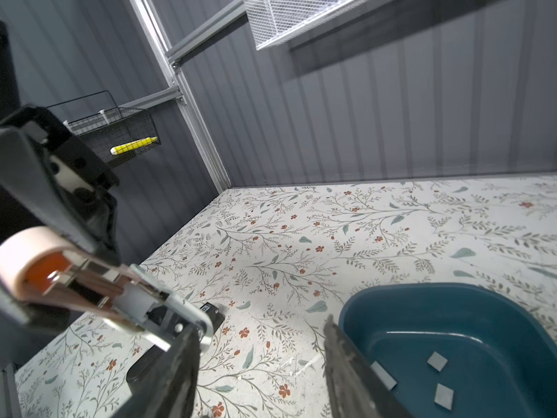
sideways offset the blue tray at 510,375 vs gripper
The off-center distance of the blue tray at 510,375 from the gripper centerline is 0.236 m right.

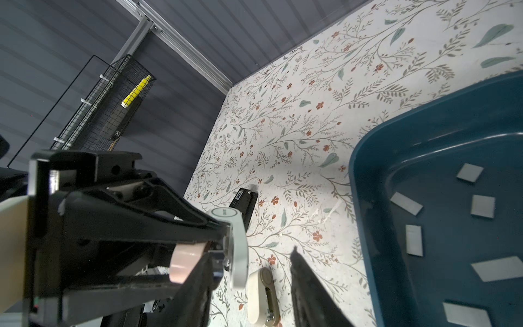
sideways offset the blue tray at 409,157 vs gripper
The off-center distance of the blue tray at 409,157 from the gripper centerline is 0.189 m right.

